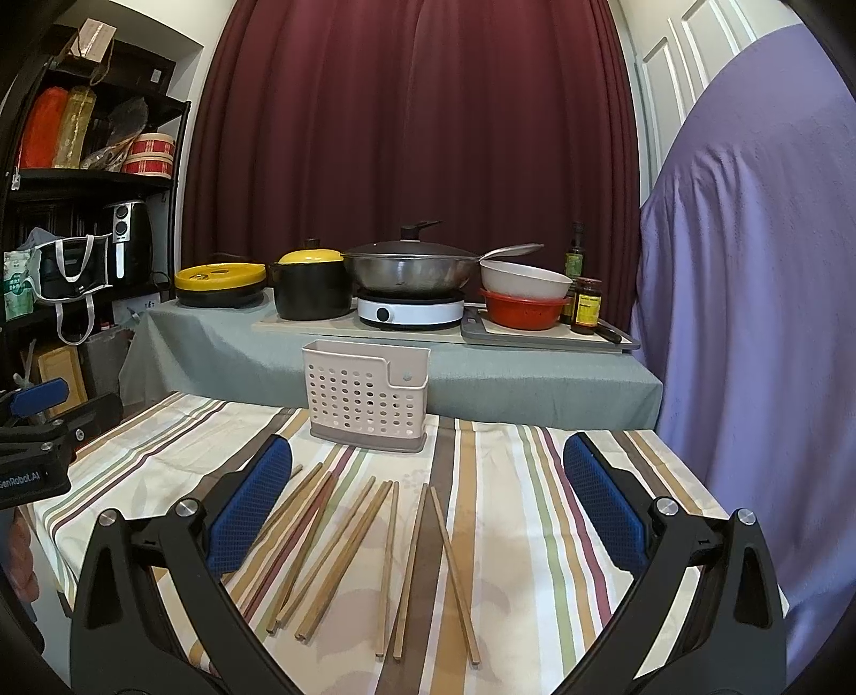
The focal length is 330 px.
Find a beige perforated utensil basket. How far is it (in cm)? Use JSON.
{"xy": [367, 392], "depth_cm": 45.1}
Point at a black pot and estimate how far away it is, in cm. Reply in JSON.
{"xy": [310, 280], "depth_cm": 73.9}
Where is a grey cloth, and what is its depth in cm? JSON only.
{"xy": [209, 353], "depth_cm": 67.2}
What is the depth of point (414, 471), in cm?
42.6
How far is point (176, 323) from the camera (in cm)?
68.2
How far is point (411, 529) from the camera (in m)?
0.319
